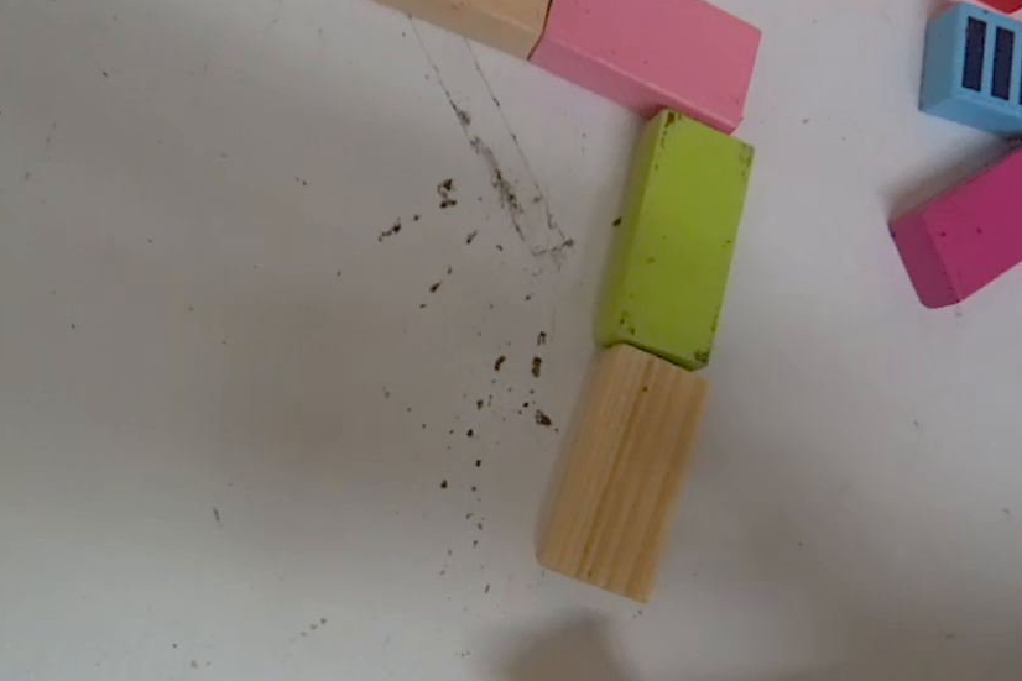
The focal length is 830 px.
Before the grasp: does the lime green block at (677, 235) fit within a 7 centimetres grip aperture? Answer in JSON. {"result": true}
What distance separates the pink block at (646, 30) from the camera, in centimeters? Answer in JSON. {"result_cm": 22.1}
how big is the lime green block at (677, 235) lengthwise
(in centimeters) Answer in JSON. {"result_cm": 6.1}
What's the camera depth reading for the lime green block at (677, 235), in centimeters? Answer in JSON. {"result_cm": 22.1}
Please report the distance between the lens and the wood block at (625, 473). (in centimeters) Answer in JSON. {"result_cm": 21.6}
